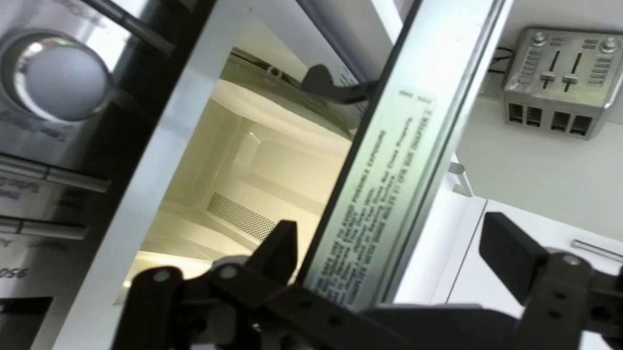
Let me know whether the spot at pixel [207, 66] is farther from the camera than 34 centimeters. No
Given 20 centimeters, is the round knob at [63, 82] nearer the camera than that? Yes
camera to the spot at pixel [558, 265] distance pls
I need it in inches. 4.2 inches
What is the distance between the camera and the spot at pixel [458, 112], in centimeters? 12.8 centimeters
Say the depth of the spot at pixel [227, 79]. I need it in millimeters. 326 millimeters
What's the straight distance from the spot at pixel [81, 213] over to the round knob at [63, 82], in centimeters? 5.5 centimeters
